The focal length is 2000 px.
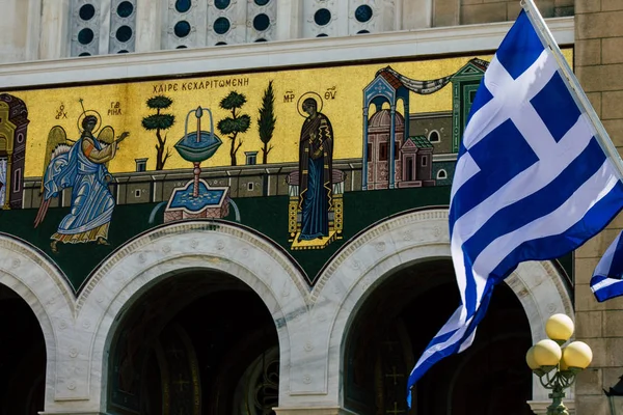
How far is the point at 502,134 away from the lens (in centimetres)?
2064

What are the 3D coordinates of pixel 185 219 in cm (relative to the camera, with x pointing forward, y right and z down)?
(2858, -181, 17)

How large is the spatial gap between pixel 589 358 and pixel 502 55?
3271mm

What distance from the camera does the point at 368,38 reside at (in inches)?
1112

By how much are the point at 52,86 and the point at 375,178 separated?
17.1 feet

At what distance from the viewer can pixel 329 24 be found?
96.5 feet

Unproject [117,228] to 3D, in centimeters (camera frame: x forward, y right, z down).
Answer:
(2891, -280, 31)

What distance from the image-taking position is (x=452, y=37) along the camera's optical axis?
2794 cm

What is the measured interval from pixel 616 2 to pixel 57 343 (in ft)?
30.4

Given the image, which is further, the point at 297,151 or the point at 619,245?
the point at 297,151

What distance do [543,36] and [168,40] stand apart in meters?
10.6

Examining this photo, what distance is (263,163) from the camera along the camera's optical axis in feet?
93.1

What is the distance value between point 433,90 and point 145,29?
4.71 meters

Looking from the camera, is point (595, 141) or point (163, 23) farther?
point (163, 23)

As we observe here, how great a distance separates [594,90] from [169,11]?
22.4ft

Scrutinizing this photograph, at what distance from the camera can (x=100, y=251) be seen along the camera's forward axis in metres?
28.9

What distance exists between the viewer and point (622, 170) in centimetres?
1981

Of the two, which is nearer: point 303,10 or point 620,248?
point 620,248

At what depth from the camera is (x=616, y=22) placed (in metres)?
27.4

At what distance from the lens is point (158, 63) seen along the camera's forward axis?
29141 mm

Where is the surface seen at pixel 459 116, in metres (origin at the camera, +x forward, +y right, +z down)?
(27.67, 2.05, -1.26)
